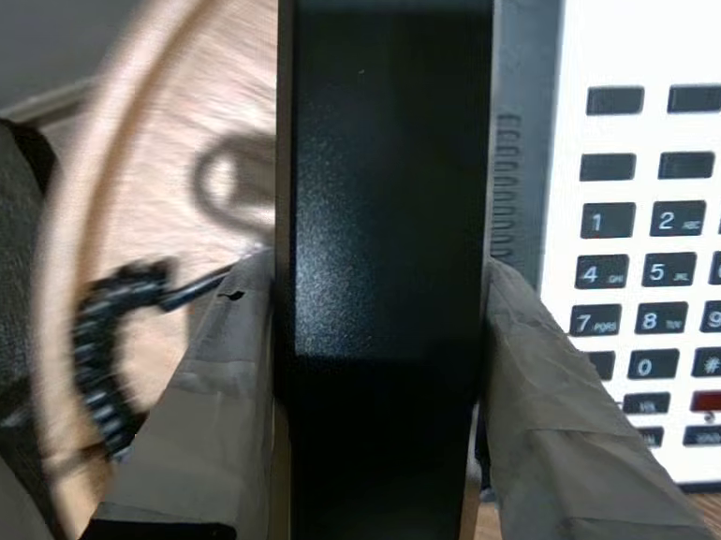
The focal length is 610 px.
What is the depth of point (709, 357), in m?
0.19
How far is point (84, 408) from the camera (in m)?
0.24
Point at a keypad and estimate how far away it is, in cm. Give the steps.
Position in the image: (678, 215)
Edges: (652, 218), (703, 218)
Apparent size = 703 - 652 = 51 px
Actual size ≈ 1.6 cm
Depth = focal length * actual size / apparent size = 610 * 1.6 / 51 = 19.1 cm
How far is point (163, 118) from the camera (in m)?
0.23
